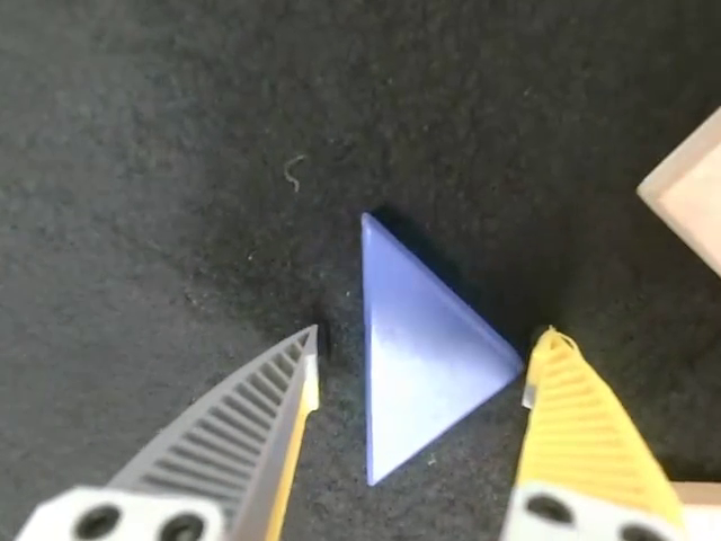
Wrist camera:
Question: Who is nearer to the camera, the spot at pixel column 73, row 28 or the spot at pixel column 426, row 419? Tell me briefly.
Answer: Closer: the spot at pixel column 73, row 28

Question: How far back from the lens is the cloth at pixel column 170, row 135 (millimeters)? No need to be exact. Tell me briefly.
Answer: 88 millimetres or so.

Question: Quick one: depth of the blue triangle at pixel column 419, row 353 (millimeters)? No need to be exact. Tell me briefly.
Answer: 105 millimetres, roughly.

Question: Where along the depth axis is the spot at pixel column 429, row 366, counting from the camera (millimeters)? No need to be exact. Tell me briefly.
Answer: Roughly 107 millimetres.

